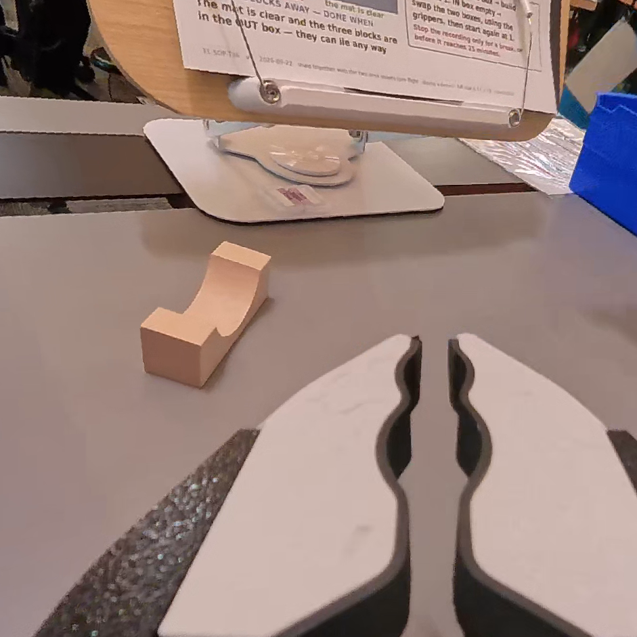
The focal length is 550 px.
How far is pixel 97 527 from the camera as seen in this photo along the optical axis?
0.747 ft

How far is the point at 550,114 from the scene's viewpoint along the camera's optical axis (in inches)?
16.95

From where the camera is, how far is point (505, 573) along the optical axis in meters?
0.063

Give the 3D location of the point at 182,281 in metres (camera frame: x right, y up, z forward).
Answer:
(-0.076, 0.019, 0.362)

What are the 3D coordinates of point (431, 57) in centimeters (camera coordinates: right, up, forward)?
(8.1, 17.3, 38.3)

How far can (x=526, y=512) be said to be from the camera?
0.071 metres

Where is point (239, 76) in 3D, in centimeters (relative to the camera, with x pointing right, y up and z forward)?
(-3.8, 13.1, 34.0)

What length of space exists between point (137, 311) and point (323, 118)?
16.0 centimetres

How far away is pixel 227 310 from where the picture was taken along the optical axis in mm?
331

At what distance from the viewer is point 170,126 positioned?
0.522 metres

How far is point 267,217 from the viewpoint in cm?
43.0

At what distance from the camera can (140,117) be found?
0.535 meters

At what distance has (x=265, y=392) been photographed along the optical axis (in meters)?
0.296
